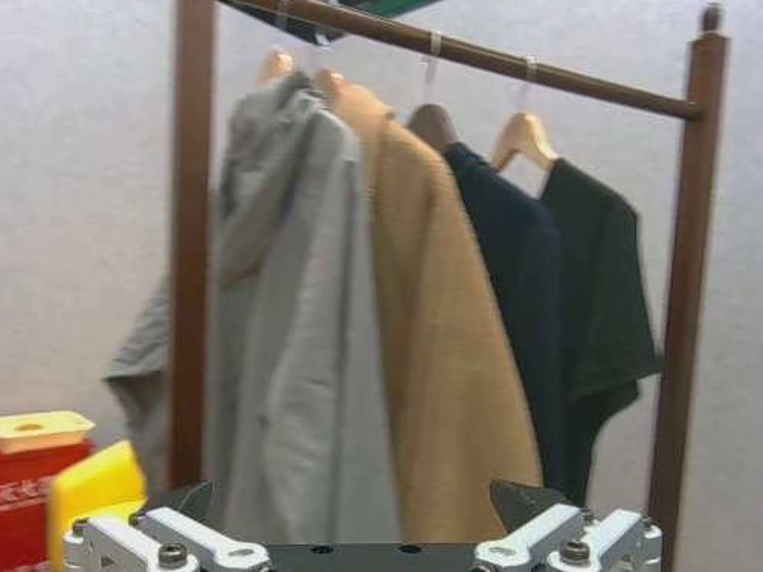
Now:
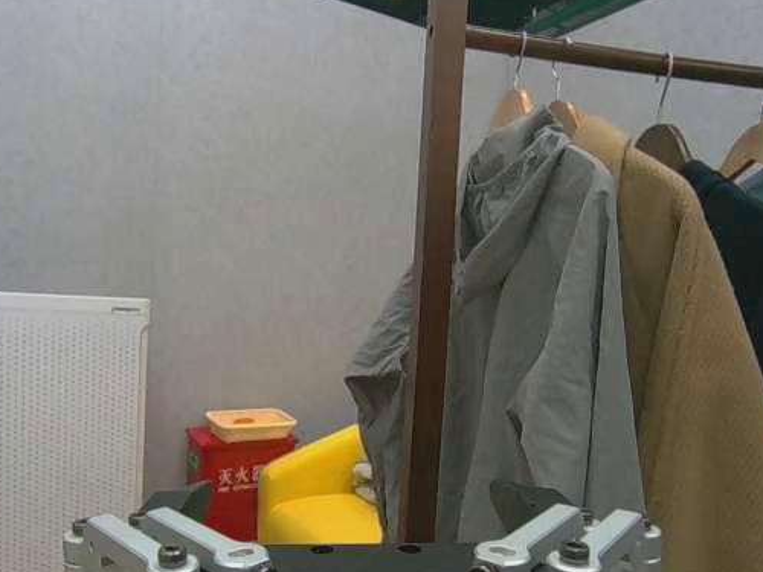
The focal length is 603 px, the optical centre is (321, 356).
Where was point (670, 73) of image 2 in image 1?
[438, 53]
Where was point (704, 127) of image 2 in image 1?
[486, 127]
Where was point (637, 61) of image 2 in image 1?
[403, 35]
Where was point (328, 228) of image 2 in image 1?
[125, 211]
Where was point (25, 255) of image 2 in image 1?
out of view
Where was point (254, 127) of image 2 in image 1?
[31, 92]
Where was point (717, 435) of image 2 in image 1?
[472, 433]
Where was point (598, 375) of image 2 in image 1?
[345, 374]
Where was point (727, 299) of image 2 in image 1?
[479, 286]
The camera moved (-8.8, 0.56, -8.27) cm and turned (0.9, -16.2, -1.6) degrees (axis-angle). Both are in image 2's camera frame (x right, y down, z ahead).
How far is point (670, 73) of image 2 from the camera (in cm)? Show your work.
Same point in image 1: (438, 53)
Lens distortion: small
Corrected for the turn = (438, 53) rotated by (-0.9, 16.2, 1.6) degrees = (638, 40)
Shift in y = 40 − 73 = -33 px
Pixels from centre = 40 − 356 = -316 px
Depth = (focal length × move down − pixels from centre × move ahead) / shift = (603 × 0.56 − (-316) × (-8.27)) / (-33) = (337.68 − 2613.32) / (-33) = -2275.64 / (-33) = 69.0 cm
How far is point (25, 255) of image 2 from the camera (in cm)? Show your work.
Same point in image 1: out of view, so can't triangulate
Depth by eye ≈ 184.5 cm
